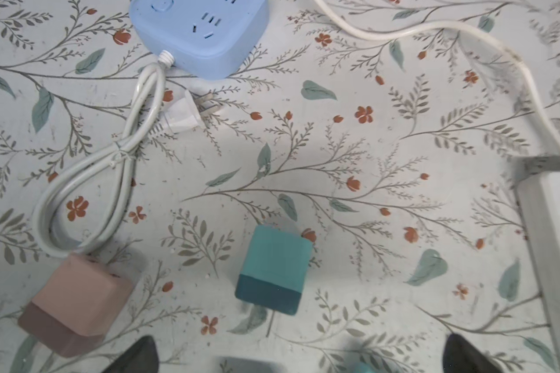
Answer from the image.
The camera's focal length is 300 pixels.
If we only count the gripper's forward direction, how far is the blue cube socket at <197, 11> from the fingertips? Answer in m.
0.217
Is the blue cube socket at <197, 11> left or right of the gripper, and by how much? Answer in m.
0.081 to the left
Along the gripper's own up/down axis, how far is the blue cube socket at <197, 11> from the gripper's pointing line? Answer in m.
0.097 up
